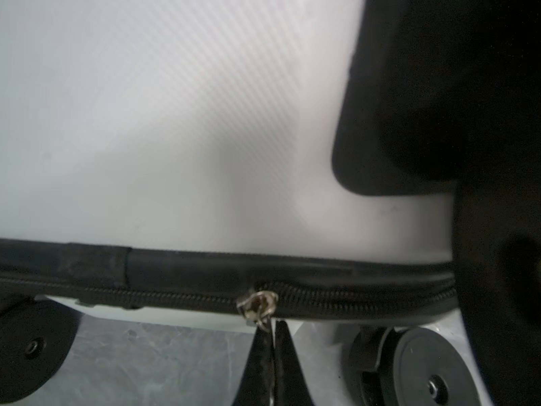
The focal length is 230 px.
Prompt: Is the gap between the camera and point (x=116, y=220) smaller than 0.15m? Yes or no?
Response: yes

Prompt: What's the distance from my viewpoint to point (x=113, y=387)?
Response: 0.167m

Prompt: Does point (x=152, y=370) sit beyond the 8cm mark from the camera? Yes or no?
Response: yes

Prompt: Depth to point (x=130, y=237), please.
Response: 0.085m

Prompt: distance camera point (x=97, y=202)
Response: 0.073m

